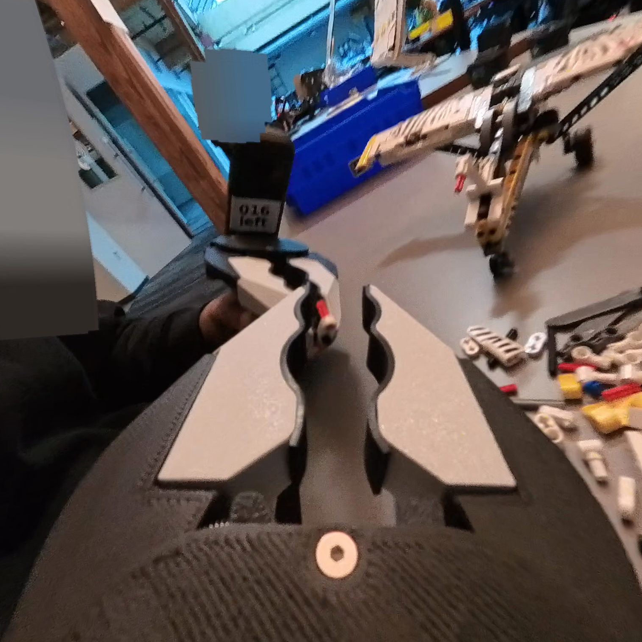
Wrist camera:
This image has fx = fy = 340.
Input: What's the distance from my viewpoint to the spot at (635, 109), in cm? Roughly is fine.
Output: about 34cm
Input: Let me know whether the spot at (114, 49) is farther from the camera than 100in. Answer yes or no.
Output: no
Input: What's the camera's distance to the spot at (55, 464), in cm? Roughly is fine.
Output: about 25cm
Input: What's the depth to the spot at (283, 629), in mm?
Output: about 44mm
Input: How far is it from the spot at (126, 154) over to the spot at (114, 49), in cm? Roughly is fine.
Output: about 367cm
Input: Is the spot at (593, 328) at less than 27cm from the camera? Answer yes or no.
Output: yes
